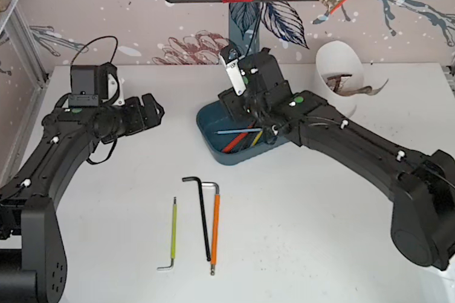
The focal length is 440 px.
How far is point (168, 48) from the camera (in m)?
1.24
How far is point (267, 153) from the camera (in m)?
1.06
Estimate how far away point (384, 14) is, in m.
1.18
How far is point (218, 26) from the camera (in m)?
1.19
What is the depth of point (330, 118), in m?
0.66
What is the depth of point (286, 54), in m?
1.25
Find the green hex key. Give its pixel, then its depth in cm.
(175, 210), 96.4 cm
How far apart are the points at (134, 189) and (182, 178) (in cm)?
11.1
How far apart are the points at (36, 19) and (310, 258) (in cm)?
89.7
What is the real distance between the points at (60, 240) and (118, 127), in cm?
31.0
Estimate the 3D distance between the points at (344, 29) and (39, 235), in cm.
96.2
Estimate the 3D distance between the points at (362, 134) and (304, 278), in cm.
40.2
